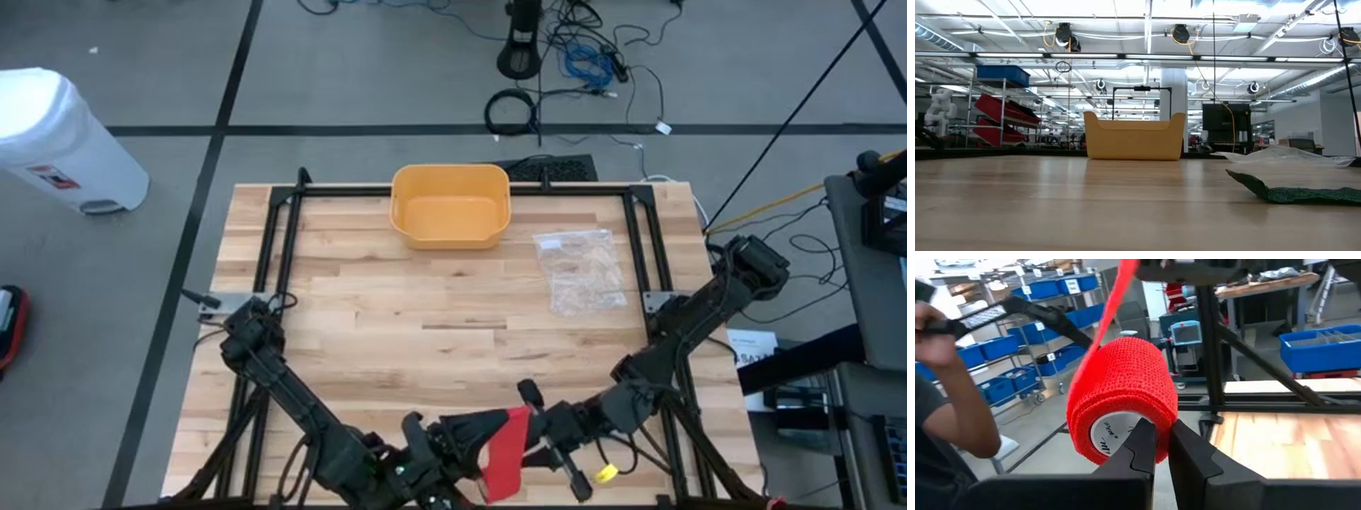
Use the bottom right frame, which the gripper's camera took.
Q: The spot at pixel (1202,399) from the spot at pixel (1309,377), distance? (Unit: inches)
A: Roughly 62.8 inches in a straight line.
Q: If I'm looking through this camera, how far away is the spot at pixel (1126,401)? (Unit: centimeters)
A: Around 8.6 centimeters.
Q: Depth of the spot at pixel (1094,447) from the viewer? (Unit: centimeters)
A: Estimated at 9.8 centimeters.
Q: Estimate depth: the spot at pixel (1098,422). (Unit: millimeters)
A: 91 millimeters or so.
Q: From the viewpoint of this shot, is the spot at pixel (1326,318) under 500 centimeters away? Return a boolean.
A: True
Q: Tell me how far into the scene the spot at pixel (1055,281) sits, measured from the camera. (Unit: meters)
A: The spot at pixel (1055,281) sits about 3.325 meters away.
